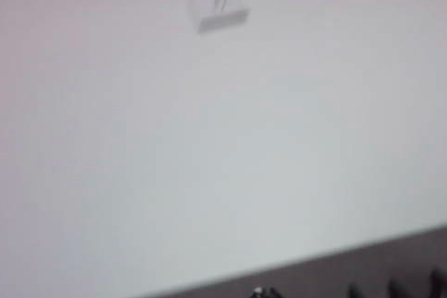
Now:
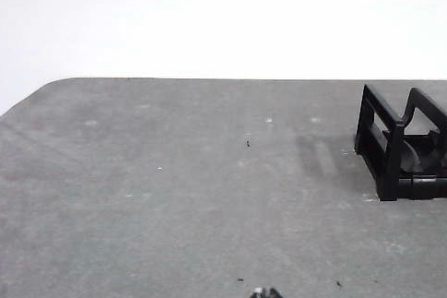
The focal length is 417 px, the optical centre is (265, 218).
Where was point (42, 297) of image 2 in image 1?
out of view
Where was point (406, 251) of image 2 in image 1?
out of view
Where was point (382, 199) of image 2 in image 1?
out of view
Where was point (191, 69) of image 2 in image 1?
[196, 277]
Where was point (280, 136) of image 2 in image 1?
out of view
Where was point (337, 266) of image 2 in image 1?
out of view
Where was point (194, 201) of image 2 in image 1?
out of view
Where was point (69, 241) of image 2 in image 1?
out of view
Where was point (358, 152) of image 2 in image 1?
out of view
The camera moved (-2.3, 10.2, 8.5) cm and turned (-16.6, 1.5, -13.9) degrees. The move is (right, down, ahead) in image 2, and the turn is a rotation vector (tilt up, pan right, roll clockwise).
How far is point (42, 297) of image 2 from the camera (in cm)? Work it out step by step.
Same point in image 1: out of view, so can't triangulate
Estimated depth ≈ 30.5 cm
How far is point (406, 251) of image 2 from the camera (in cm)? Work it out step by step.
Same point in image 1: out of view, so can't triangulate
Estimated depth ≈ 35.7 cm
